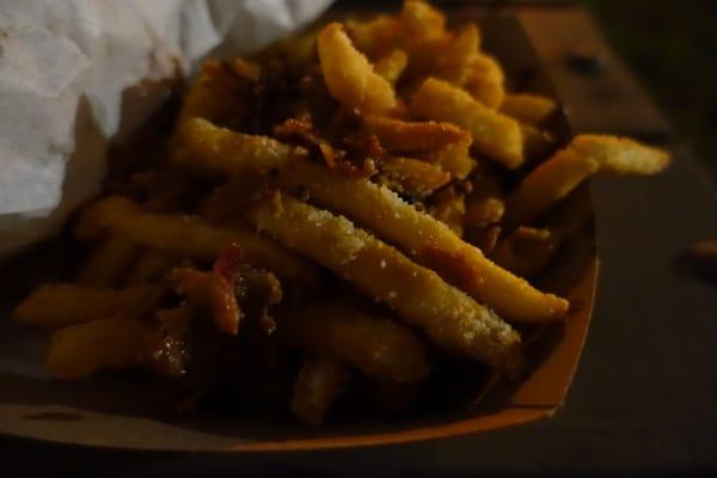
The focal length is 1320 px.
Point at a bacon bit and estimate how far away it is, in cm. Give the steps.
Position in the image: (210, 295)
Edges: (173, 269), (239, 322)
Size in pixels = √((239 - 173)² + (322 - 269)²) = 85 px
Actual size ≈ 1.9 cm
Depth = focal length × actual size / size in pixels = 1320 × 1.9 / 85 = 29.5 cm
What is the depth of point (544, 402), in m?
0.288
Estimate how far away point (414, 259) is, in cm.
30.7
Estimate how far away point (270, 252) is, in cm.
31.1
